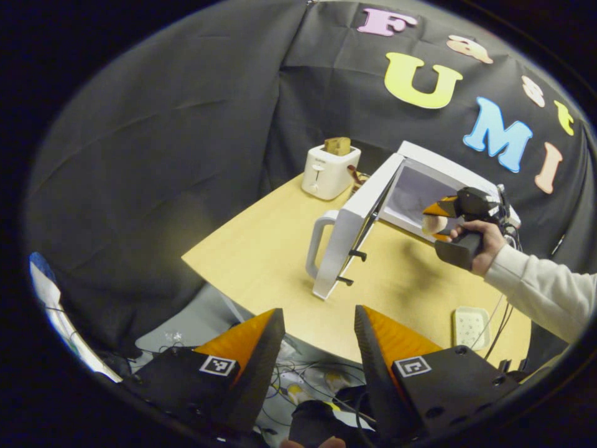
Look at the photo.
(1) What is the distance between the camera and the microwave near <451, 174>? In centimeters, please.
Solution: 40.9cm.
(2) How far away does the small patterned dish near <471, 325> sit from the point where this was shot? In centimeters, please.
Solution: 30.2cm.
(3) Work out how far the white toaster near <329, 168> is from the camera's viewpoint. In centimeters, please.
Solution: 59.5cm.
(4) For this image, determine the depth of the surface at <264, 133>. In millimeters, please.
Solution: 909mm.
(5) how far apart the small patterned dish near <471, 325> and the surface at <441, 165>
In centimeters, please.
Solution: 54.1cm.
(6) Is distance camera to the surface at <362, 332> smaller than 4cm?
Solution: No.
